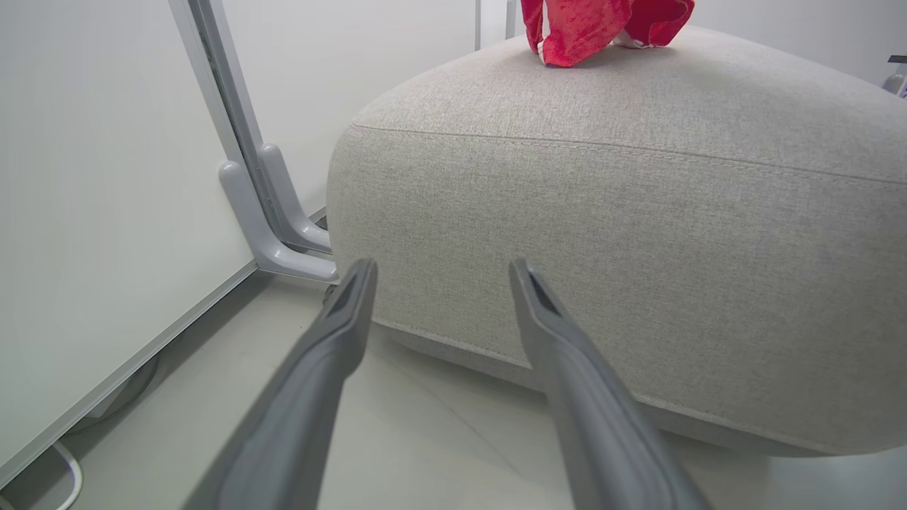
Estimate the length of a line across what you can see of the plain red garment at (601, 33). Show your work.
True size ≈ 14.8 cm
Edge pixels: (526, 33), (676, 33)
Apparent size = 676 - 526 = 150 px
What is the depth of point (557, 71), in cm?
32.0
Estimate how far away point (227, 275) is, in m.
0.529
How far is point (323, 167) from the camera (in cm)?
69.4
